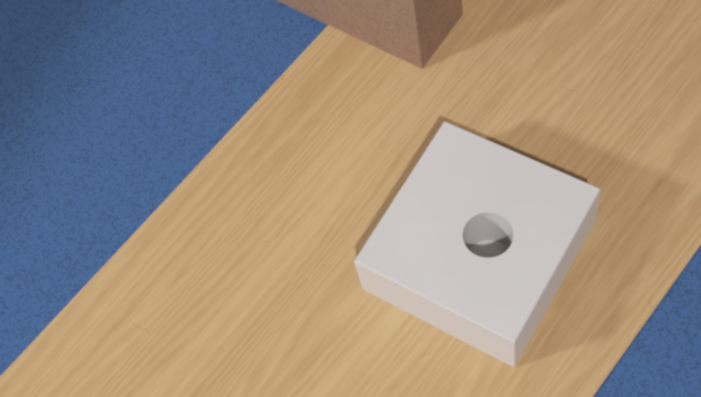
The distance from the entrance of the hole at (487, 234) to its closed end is 32 millimetres.
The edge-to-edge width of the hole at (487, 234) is 25 millimetres.
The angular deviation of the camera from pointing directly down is 29 degrees.
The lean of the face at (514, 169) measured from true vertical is 90 degrees.
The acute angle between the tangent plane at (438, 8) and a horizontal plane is 90 degrees.
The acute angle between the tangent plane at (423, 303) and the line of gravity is 0 degrees.
